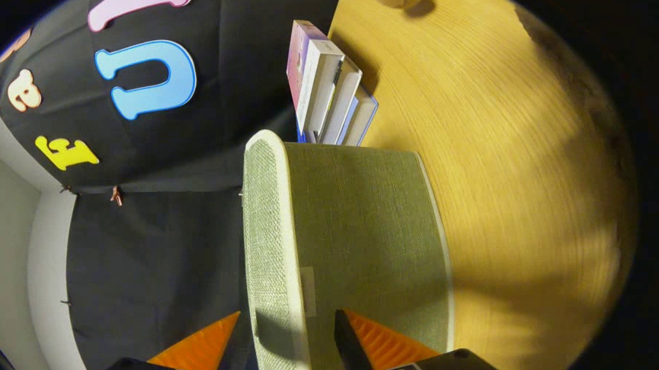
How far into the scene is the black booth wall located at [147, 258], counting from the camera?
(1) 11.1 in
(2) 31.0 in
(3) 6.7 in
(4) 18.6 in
(2) 31.0 in
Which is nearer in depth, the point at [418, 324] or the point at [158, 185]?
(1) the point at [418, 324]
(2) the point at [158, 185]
(1) the point at [418, 324]
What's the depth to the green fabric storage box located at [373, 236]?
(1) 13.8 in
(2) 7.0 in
(2) 7.0 in
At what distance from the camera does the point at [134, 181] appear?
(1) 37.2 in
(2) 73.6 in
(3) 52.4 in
(1) 37.2 in
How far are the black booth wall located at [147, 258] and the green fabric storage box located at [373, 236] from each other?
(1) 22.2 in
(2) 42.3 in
(2) 42.3 in
